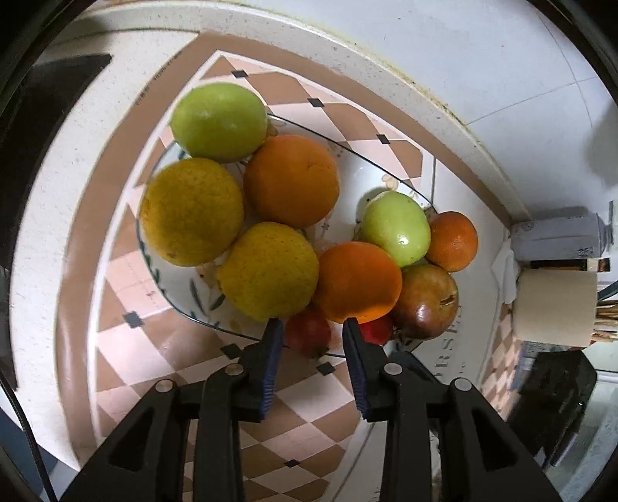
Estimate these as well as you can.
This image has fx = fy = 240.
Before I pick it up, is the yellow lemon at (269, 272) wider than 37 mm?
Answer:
Yes
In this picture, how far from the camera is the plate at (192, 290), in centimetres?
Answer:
14 cm
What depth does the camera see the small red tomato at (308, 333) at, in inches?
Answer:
5 in
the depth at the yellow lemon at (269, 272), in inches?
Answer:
5 in
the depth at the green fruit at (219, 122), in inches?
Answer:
4 in
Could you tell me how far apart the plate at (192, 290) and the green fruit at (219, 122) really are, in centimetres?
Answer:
10 cm
